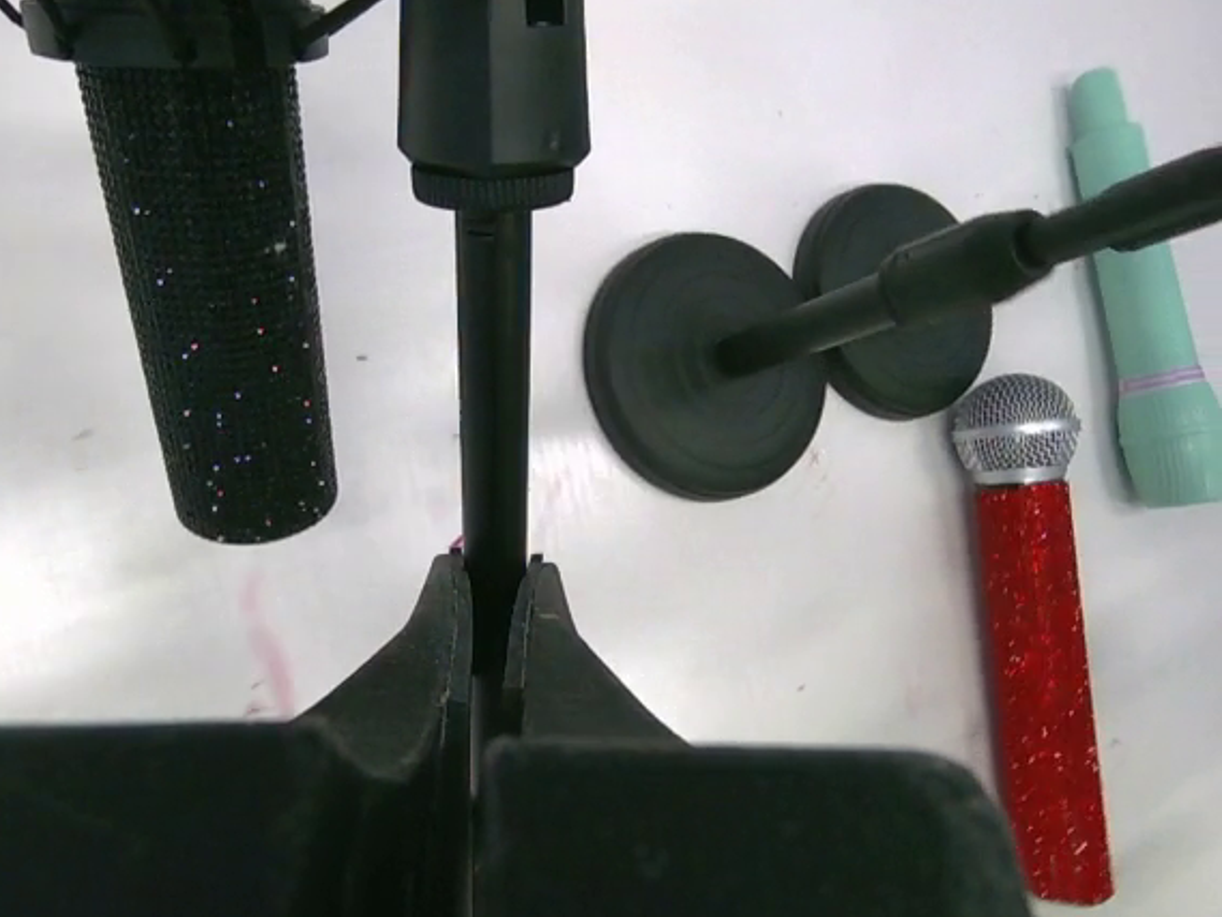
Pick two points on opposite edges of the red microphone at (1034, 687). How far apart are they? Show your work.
Actual size ≈ 22.8 cm
Edges: (1012, 377), (1050, 899)
Apparent size = sqrt((1050 - 1012)^2 + (899 - 377)^2) = 523 px
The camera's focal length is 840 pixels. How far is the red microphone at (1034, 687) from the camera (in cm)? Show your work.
Distance from the camera = focal length * actual size / apparent size = 840 * 22.8 / 523 = 36.6 cm
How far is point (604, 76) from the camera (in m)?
0.344
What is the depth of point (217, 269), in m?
0.156
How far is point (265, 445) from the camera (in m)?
0.177
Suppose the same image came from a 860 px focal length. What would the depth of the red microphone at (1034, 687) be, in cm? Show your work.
Distance from the camera = focal length * actual size / apparent size = 860 * 22.8 / 523 = 37.5 cm
